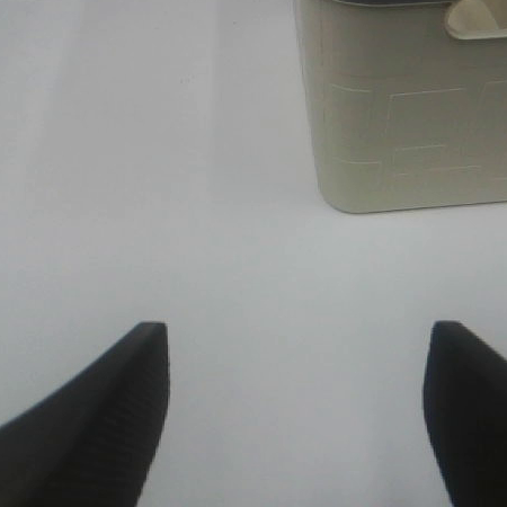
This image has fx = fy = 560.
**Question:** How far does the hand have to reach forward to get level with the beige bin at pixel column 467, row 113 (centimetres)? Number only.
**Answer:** 24.9

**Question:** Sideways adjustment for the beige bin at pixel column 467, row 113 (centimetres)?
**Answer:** right by 11.1

